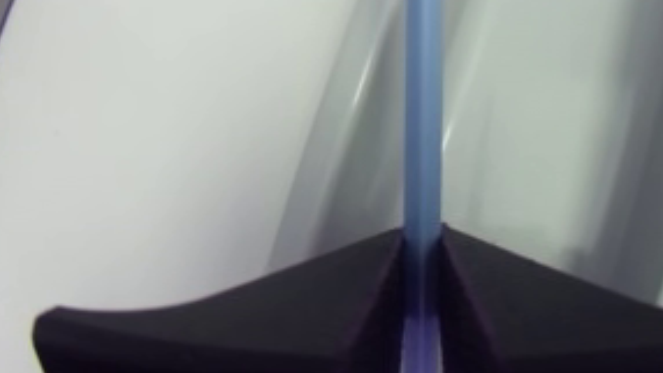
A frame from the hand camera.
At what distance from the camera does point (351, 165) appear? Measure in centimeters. 12.1 cm or so.
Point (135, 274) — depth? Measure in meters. That's 0.189 m.
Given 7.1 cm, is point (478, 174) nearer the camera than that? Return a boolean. false
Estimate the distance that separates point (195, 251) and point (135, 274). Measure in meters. Somewhere around 0.030 m.
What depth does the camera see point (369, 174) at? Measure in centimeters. Its depth is about 13.0 cm.
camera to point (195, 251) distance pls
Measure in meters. Point (195, 251) sits about 0.181 m away.
